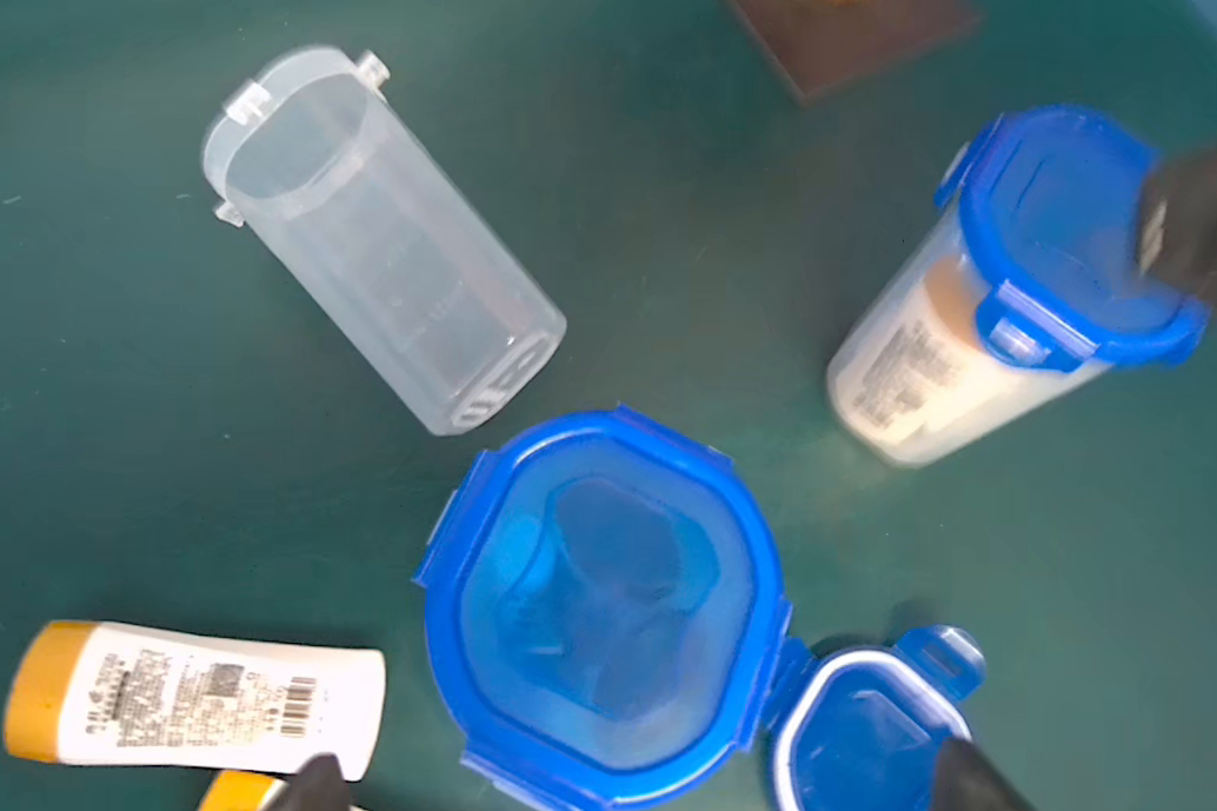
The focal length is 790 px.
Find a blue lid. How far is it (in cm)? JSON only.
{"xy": [1046, 175], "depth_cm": 25.6}
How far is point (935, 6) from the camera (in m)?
0.476
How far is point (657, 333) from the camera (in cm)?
36.9
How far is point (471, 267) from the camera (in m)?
0.295
